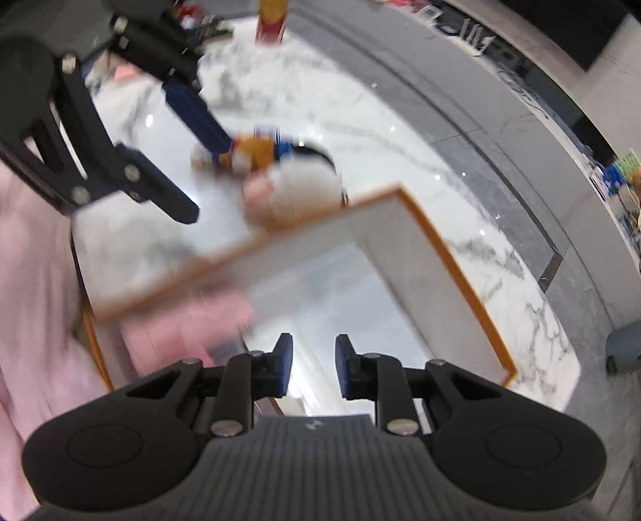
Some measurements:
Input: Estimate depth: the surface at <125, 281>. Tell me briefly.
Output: The surface at <125, 281> has a depth from the camera of 26.5 centimeters.
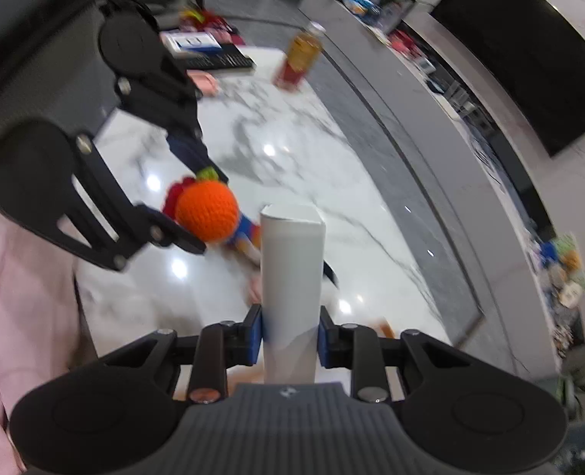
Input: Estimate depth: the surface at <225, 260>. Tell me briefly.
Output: The surface at <225, 260> has a depth from the camera of 38.3 centimeters.
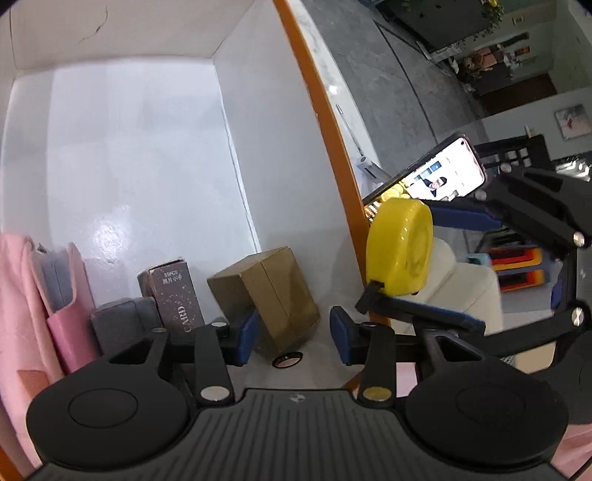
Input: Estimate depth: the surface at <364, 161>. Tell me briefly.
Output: The surface at <364, 161> has a depth from the camera of 31.6 centimeters.
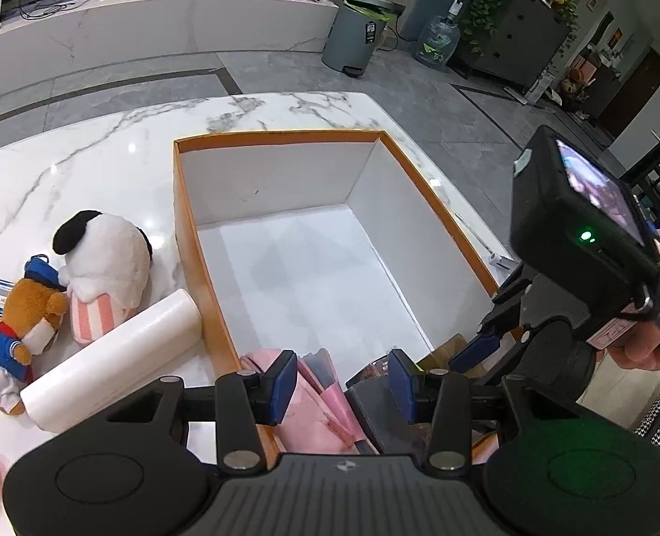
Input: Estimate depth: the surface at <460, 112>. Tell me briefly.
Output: The surface at <460, 112> has a depth from the camera of 188.1 centimeters.
